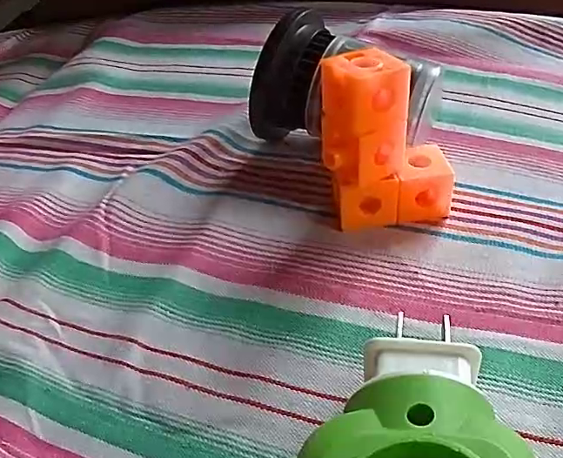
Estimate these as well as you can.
Prompt: Range to the point at column 320, row 324? No need to be exact. Spell it out.
Response: Fifteen centimetres

Prompt: Depth of the point at column 517, row 164 from the viewer? No need to be exact. Spell it out.
Response: Twenty-one centimetres

Prompt: Checking: how far is the point at column 358, row 22 from my camera right now? No need to be exact. Spell it out.
Response: Thirty-three centimetres

Prompt: which one closer to camera, the point at column 199, row 32 or the point at column 371, row 116?
Response: The point at column 371, row 116

Prompt: Please report the distance between the lens and the point at column 34, row 63. No need to be exact. Spell it out.
Response: Thirty-nine centimetres

Prompt: Can you estimate how far the point at column 358, row 22 is from the point at column 336, row 194? No need to be exact. Spell it out.
Response: Twenty centimetres

